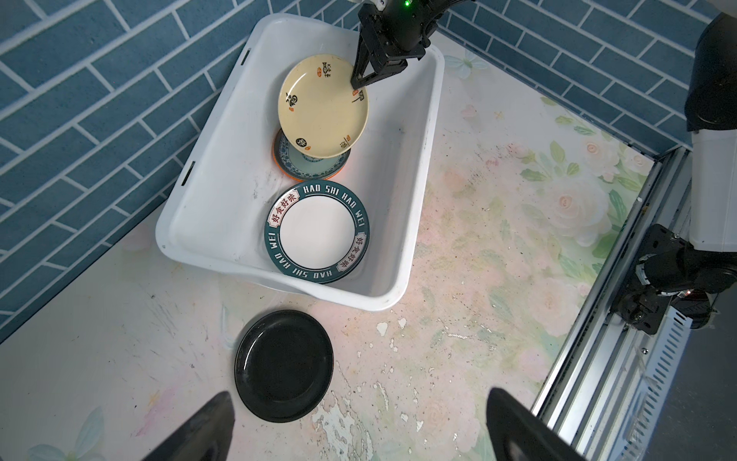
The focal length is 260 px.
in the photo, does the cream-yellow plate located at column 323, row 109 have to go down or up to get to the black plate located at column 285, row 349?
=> Down.
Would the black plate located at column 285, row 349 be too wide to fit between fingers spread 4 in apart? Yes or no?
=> Yes.
